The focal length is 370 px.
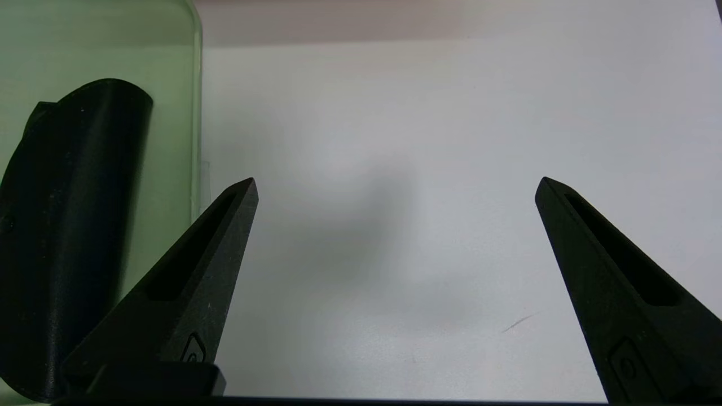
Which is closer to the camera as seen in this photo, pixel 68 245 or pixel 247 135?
pixel 68 245

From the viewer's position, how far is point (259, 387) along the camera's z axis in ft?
0.72

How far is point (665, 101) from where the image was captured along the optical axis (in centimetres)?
27.7

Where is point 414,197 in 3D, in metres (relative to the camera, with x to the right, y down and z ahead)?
(0.034, -0.005, 0.249)

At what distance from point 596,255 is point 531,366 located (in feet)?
0.59

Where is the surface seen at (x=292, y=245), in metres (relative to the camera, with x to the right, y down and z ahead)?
(-0.046, 0.026, 0.237)

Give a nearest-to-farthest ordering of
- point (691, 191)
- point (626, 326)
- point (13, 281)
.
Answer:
point (626, 326)
point (13, 281)
point (691, 191)

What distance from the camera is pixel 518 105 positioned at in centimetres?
26.9

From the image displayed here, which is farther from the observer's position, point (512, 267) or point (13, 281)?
point (512, 267)

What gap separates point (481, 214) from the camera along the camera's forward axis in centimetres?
24.9

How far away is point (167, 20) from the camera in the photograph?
0.26 m

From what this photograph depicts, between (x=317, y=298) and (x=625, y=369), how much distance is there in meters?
0.18

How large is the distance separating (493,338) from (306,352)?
0.390 feet

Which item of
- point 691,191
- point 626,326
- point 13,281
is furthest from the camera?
point 691,191

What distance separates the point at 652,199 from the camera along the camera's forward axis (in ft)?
0.85

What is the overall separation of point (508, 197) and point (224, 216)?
208mm

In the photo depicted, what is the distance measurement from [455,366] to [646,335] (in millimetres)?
177

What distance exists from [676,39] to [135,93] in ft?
1.31

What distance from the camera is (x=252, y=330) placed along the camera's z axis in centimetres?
22.5

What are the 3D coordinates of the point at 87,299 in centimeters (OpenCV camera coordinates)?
(-14.6, 5.0, 19.2)

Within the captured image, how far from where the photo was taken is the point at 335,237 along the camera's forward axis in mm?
240

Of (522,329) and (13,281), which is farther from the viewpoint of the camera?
(522,329)

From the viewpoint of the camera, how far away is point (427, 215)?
24.7 centimetres
